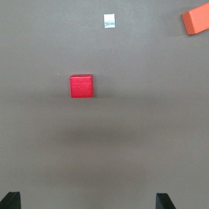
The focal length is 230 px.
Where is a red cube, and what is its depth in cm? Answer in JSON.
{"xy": [81, 86], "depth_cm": 51.8}
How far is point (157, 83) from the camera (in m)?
0.565
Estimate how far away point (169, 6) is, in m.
0.521
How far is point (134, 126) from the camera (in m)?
0.594
